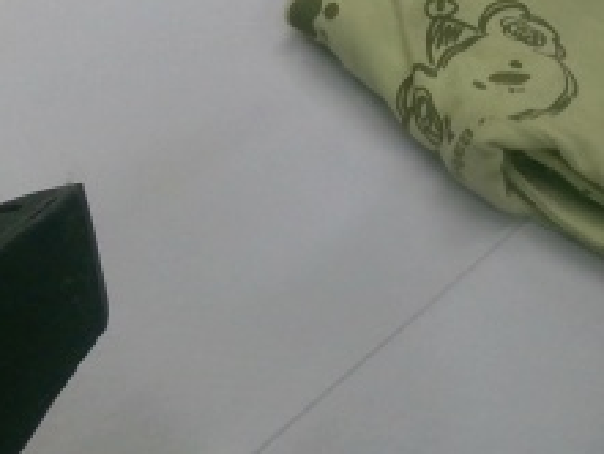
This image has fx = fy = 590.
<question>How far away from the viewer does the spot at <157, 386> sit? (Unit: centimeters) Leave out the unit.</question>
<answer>19.8</answer>
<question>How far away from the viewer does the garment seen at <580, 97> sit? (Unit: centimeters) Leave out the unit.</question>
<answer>22.9</answer>
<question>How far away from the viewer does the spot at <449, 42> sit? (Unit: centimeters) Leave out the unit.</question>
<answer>24.2</answer>
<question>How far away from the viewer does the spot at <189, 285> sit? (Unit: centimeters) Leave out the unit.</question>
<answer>21.7</answer>
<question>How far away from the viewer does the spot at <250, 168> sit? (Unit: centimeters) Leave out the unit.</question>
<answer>24.4</answer>
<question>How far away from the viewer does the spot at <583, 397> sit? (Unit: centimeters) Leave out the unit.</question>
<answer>19.4</answer>
